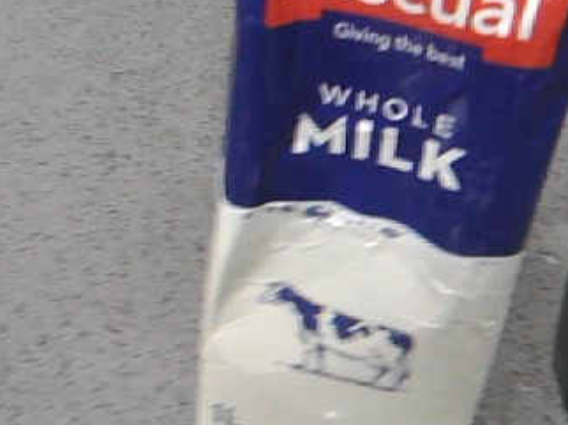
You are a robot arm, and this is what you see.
Which is farther out, the point at (284, 314) or the milk at pixel (392, 129)?
A. the milk at pixel (392, 129)
B. the point at (284, 314)
Answer:
B
More than 20 centimeters between the camera and the point at (567, 208)?
A. No
B. Yes
Answer:
B
between the point at (138, 394) and the point at (23, 103) which is further from camera
A. the point at (138, 394)
B. the point at (23, 103)
Answer:
B
The point at (471, 323) — depth?
A. 7.0 centimeters
B. 10.0 centimeters
C. 14.2 centimeters
D. 20.3 centimeters
Answer:
D
Less than 20 centimeters between the lens and the point at (6, 251)?
A. No
B. Yes
Answer:
A
